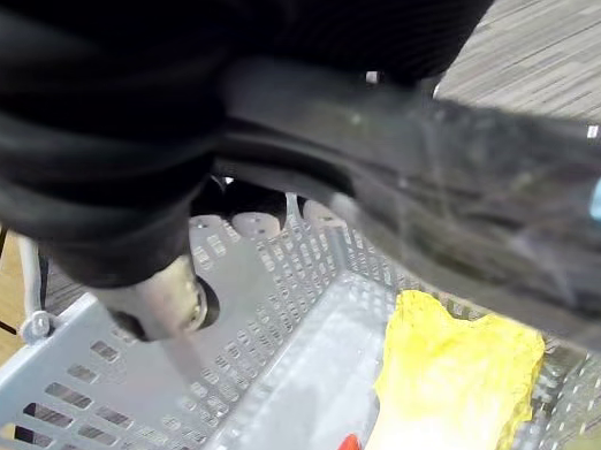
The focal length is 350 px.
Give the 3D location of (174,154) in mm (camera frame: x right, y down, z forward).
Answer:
(-22, -12, 59)

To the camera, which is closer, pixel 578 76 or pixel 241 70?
pixel 241 70

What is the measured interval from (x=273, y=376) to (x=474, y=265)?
0.929 ft

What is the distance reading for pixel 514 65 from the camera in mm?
1074

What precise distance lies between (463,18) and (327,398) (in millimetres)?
292

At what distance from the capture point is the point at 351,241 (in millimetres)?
334

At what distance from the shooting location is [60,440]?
180 millimetres

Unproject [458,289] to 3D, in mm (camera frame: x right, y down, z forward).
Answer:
(28, 12, 65)

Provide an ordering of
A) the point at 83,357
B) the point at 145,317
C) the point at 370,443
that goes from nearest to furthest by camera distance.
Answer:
the point at 145,317 → the point at 83,357 → the point at 370,443

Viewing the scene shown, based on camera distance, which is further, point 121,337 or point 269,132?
point 121,337

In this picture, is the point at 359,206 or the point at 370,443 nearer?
the point at 359,206

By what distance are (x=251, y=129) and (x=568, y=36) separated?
1453 mm

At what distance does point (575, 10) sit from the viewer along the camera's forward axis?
1237mm

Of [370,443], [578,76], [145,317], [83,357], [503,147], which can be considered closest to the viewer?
[503,147]

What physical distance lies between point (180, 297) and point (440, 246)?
6.2cm

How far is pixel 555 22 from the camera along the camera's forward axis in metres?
1.202

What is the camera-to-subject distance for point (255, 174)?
0.261 feet

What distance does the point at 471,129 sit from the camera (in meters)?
0.055

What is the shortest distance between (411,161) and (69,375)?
0.202 meters

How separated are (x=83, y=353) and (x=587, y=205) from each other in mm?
208

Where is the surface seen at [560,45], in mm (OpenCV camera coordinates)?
(762, -530, 1107)

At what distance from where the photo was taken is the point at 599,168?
0.162 feet

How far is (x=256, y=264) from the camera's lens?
0.259 metres
